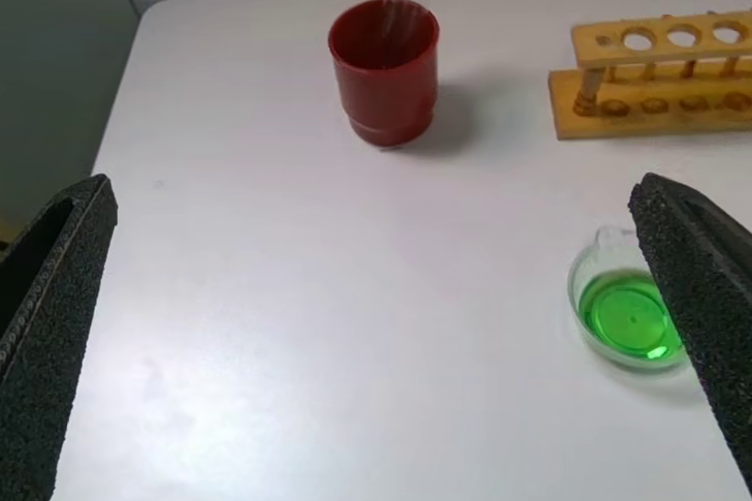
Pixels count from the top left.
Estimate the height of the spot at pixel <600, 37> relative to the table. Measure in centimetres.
Its height is 8.7 cm.

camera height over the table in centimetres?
The camera is at 42.4 cm.

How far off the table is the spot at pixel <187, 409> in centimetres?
Its height is 0.0 cm.

